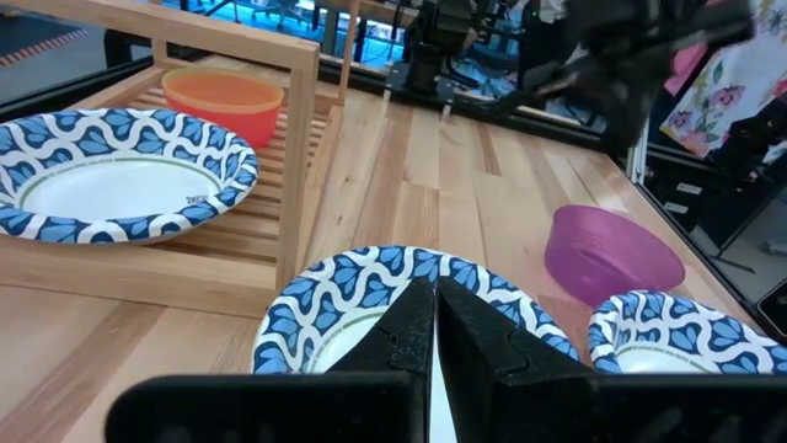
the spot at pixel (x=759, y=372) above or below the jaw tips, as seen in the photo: Below.
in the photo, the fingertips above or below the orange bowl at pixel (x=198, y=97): Below.
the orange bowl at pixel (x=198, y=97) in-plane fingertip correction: 8.6 in left, 1.6 in up.
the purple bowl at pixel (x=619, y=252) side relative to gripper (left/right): Right.
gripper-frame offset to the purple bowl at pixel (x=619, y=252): 8.3 in right, 4.1 in down, 10.5 in forward.
